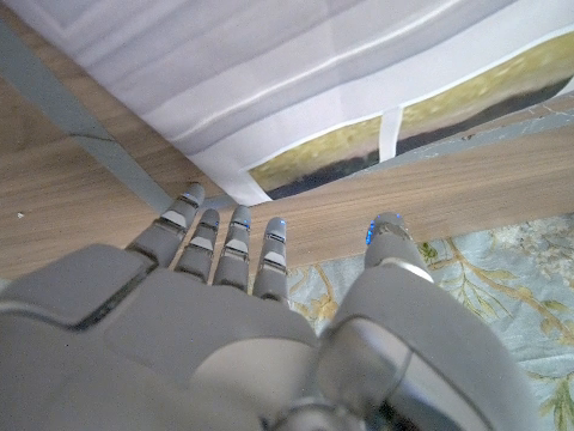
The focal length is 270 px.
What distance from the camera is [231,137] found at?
0.133 meters

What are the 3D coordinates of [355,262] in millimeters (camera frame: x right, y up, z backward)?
(110, -73, -455)

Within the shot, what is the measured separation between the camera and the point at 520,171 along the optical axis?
280 mm

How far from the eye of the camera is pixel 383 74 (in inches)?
4.86

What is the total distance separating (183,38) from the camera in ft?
0.303

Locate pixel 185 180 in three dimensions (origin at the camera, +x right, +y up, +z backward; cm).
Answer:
(-6.9, 2.2, -17.4)

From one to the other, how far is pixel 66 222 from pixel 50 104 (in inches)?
4.57

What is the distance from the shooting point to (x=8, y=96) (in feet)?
0.334

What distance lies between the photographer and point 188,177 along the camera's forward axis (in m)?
0.173

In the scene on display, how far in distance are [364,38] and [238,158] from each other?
0.076 metres

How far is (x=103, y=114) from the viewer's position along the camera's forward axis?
0.118 m

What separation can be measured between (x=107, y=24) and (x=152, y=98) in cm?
2.8

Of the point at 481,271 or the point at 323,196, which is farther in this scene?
the point at 481,271

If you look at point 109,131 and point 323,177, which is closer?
point 109,131

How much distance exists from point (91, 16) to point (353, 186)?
197mm

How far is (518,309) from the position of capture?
41.6cm

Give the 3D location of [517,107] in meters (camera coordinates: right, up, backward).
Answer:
(0.128, 0.056, -0.169)

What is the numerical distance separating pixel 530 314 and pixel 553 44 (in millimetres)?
408

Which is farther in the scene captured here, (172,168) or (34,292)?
(172,168)

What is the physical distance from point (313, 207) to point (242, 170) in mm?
113

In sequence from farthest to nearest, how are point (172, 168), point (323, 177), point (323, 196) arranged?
1. point (323, 196)
2. point (323, 177)
3. point (172, 168)

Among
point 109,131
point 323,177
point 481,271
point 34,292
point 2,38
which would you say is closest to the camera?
point 34,292

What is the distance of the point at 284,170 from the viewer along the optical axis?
166 millimetres
